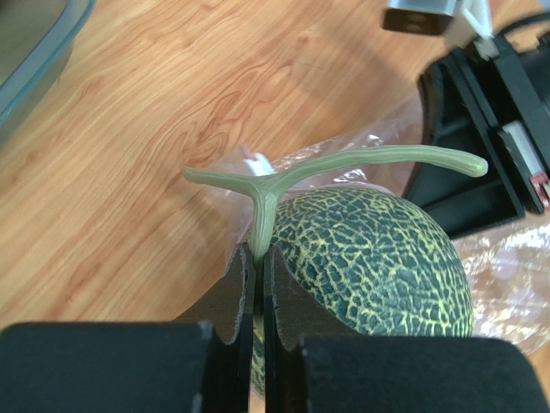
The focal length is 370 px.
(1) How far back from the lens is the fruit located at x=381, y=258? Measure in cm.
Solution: 13.8 cm
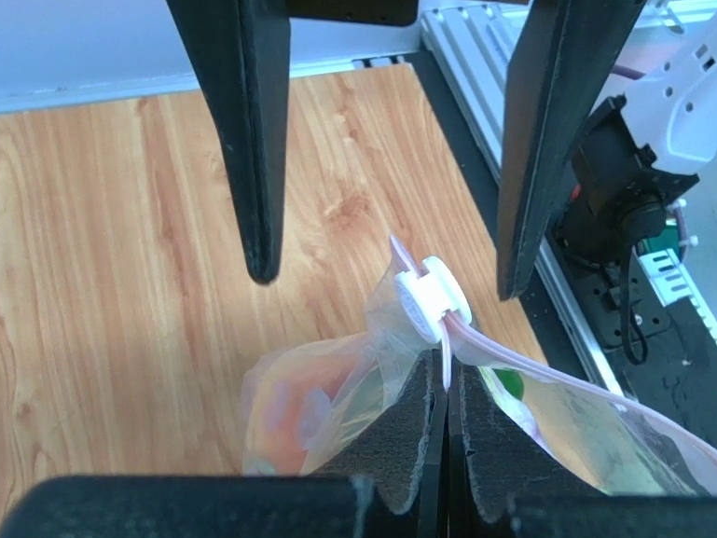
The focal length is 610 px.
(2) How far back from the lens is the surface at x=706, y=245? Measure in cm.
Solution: 54.0 cm
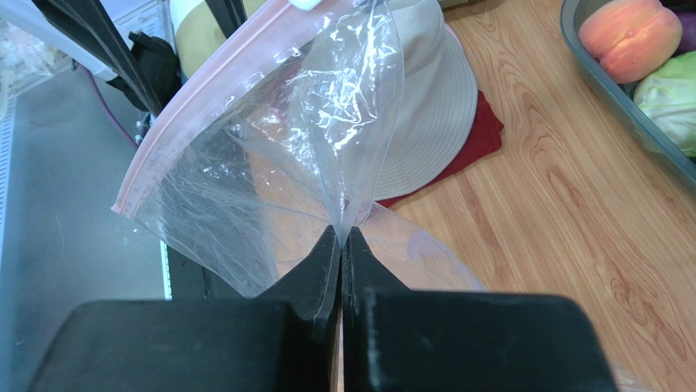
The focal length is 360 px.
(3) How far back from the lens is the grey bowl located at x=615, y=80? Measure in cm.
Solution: 36.3 cm
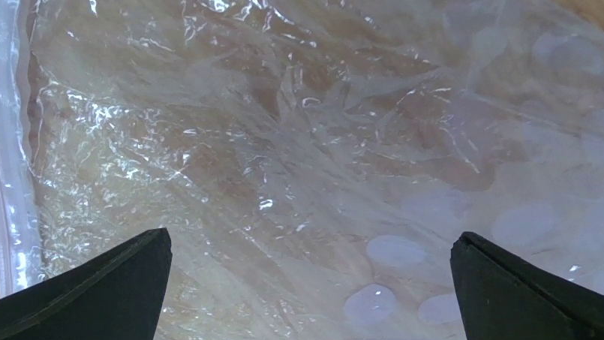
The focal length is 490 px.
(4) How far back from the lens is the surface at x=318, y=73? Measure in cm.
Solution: 17.5 cm
